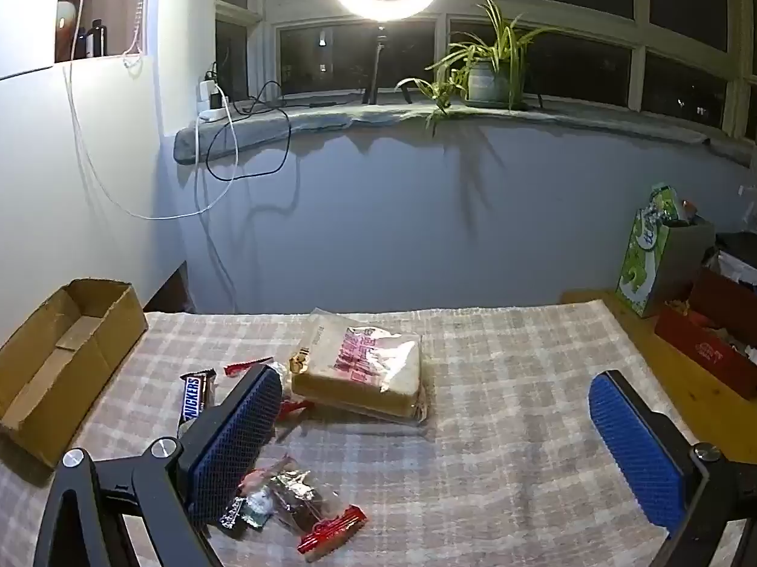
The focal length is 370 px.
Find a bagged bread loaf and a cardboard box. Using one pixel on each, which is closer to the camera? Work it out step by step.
Bagged bread loaf: at (351, 364), depth: about 29.5 cm
Cardboard box: at (751, 317), depth: about 56.9 cm
Comparison: 29.5 < 56.9
Closer: bagged bread loaf
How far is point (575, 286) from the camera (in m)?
0.905
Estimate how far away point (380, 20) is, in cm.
73.7
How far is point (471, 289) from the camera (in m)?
0.887
